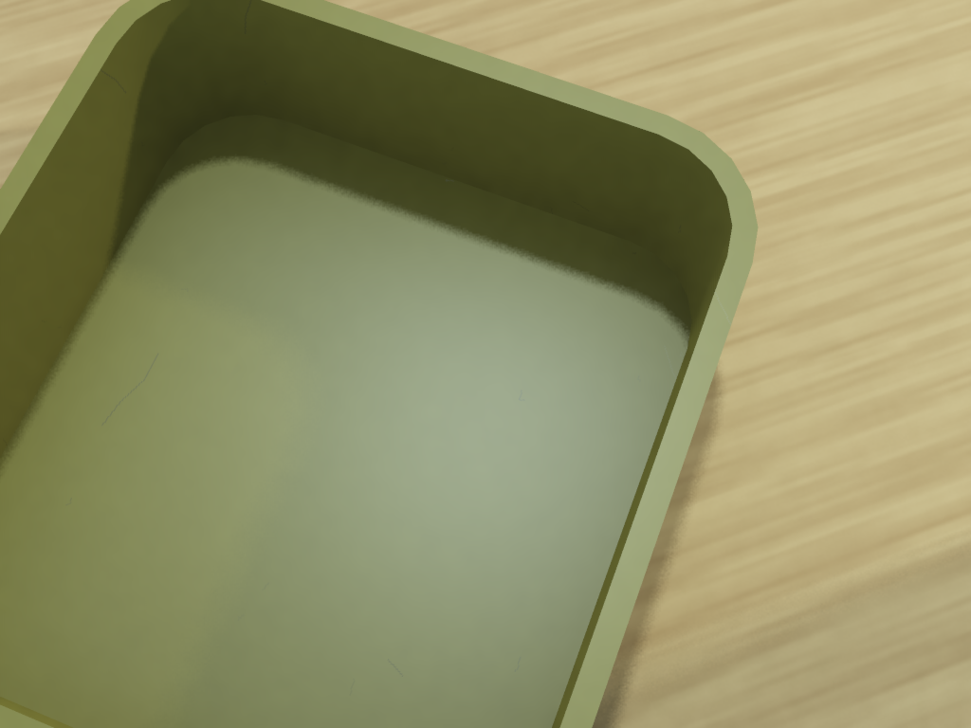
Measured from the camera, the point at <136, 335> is 11.9 inches away.
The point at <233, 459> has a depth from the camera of 11.5 inches.
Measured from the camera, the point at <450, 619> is 11.0 inches away.
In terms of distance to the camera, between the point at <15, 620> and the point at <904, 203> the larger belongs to the point at <904, 203>.
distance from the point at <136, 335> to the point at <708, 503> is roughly 5.7 inches
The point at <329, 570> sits 11.1 inches from the camera.
